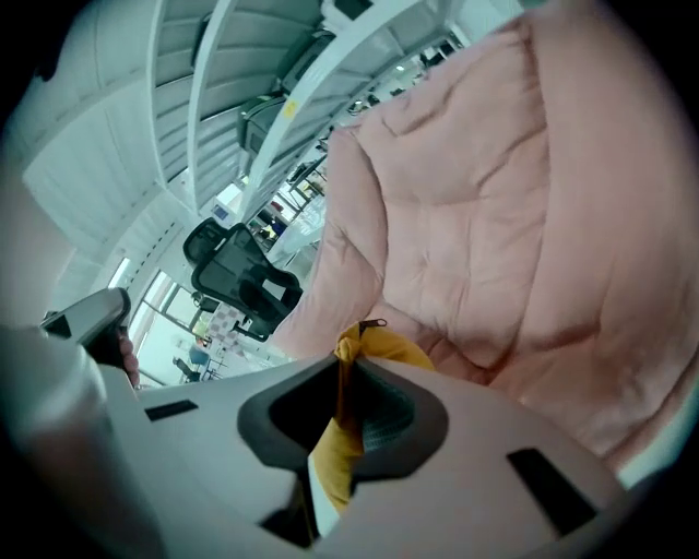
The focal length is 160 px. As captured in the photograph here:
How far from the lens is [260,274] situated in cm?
99.3

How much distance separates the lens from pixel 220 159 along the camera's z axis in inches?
33.00

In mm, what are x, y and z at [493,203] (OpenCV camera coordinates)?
(203, -105, 180)

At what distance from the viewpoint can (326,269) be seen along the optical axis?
0.47m

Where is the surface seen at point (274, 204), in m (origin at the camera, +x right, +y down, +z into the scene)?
(-2.373, -2.247, 4.604)

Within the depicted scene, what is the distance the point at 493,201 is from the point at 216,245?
1.11m

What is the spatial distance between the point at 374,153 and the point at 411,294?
1.145ft

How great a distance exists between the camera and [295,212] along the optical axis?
5107mm

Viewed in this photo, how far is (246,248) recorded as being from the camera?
0.94m

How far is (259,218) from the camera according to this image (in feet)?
13.89

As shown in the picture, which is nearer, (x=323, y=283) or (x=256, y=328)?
(x=323, y=283)

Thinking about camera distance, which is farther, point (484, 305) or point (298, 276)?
point (298, 276)

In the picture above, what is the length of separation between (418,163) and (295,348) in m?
0.55

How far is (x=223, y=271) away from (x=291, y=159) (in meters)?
0.85

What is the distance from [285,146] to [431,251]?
0.85 metres

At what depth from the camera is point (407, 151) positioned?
0.24 meters

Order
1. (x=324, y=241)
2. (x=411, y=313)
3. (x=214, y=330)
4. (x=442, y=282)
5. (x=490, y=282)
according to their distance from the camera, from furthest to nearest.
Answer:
(x=214, y=330) → (x=324, y=241) → (x=411, y=313) → (x=442, y=282) → (x=490, y=282)

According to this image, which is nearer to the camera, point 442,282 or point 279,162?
point 442,282

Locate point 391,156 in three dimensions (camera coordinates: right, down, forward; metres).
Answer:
(0.080, -0.239, 0.279)

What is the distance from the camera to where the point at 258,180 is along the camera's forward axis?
608 millimetres

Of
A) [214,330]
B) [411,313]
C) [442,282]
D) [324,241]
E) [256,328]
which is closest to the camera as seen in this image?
[442,282]

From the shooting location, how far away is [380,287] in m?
0.49

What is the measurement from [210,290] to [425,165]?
40.90 inches
